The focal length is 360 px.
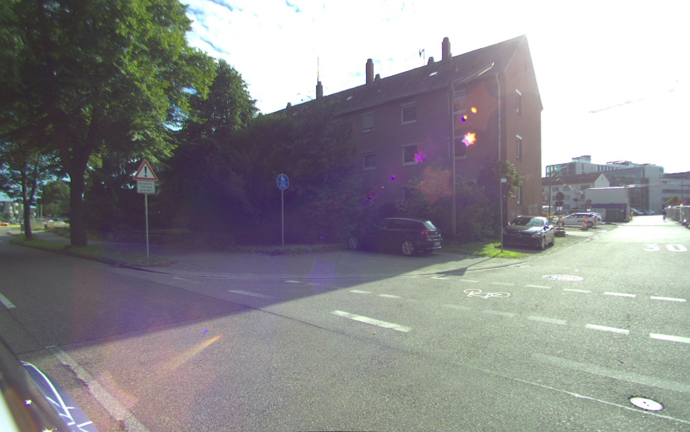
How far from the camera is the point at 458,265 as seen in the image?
1145 cm

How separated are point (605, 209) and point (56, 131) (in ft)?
243

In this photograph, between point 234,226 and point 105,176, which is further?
point 105,176

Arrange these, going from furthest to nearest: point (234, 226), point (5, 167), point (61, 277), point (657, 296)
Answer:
point (5, 167), point (234, 226), point (61, 277), point (657, 296)

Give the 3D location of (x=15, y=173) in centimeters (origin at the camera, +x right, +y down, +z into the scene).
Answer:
(-2391, -296, 2649)

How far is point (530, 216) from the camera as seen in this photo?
24.4 metres

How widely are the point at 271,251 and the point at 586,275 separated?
10.2 metres

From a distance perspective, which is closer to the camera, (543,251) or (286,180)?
(286,180)

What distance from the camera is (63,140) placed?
17755mm

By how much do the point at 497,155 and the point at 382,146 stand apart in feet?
26.3

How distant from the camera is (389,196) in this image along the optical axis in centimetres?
2544

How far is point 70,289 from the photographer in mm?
8053

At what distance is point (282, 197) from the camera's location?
16353mm

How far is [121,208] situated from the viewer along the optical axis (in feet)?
132

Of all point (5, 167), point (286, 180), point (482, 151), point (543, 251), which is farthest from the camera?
point (5, 167)

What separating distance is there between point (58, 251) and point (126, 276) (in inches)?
472

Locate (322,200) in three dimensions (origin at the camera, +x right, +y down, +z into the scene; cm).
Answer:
(-78, -64, 1632)

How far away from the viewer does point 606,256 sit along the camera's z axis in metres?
13.1

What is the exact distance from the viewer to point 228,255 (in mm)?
14337

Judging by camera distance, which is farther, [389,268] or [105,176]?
[105,176]

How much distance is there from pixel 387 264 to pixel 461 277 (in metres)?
2.73

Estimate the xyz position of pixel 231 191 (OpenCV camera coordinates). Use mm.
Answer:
(-4886, -1013, 16135)

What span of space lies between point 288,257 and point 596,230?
3406cm
